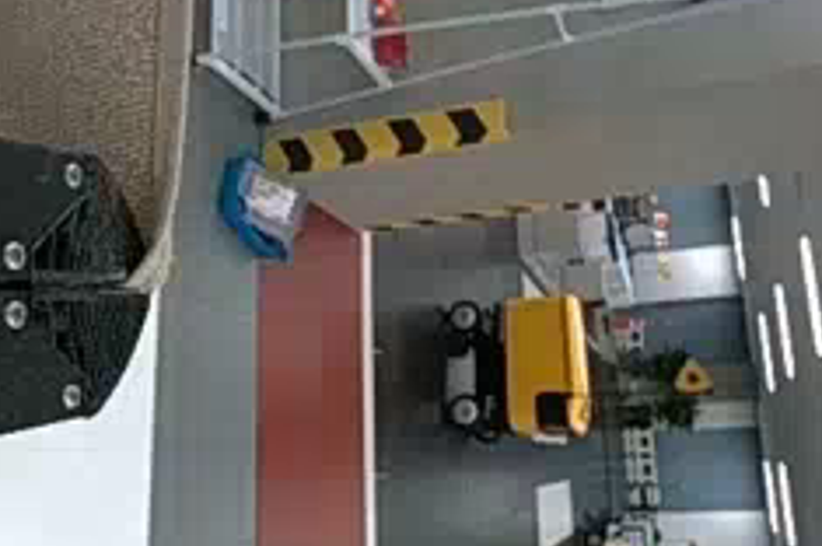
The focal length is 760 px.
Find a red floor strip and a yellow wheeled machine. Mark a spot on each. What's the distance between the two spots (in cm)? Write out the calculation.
Red floor strip: pixel (313, 474), depth ≈ 264.9 cm
Yellow wheeled machine: pixel (519, 386), depth ≈ 403.6 cm
Difference in the image plane ≈ 93.7 cm
Depth difference = 403.6 - 264.9 = 138.7 cm
Straight-line distance = √(difference in the image plane² + depth difference²) = √(93.7² + 138.7²) = 167.4 cm
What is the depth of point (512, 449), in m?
5.840
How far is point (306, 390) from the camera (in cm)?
267.2
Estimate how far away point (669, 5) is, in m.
2.103
